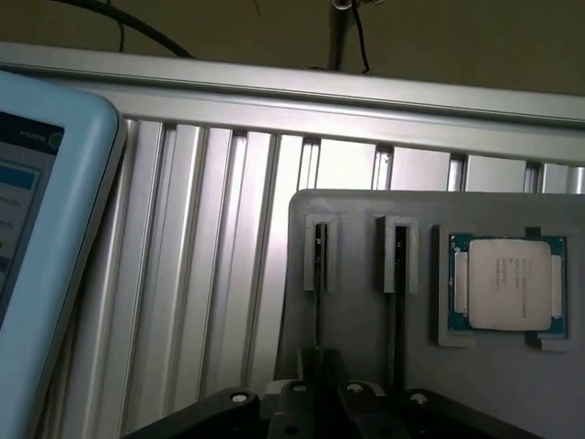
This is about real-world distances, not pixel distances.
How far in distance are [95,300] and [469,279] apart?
0.20 metres

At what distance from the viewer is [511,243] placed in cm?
16.9

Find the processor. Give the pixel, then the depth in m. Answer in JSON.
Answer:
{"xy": [509, 283], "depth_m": 0.168}

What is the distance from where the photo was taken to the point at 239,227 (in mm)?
197

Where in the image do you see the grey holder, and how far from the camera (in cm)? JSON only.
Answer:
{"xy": [361, 227], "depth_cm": 18.6}

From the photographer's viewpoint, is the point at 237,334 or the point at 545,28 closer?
the point at 237,334

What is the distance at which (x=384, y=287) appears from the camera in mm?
164

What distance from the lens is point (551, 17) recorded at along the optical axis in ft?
3.47

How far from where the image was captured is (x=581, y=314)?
0.582 feet

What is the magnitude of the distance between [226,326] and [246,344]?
14 millimetres

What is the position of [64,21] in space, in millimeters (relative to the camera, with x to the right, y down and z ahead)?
(-716, -622, 1129)

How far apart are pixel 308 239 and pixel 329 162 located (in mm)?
52

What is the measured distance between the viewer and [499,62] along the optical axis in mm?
1052

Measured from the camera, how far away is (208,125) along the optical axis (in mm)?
202

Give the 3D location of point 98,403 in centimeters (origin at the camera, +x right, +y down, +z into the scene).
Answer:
(-10.6, 10.1, 19.4)

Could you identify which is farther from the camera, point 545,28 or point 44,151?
point 545,28

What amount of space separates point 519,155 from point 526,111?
0.94 inches

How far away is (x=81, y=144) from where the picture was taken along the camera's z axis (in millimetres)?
169

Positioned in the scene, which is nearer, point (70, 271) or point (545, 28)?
point (70, 271)
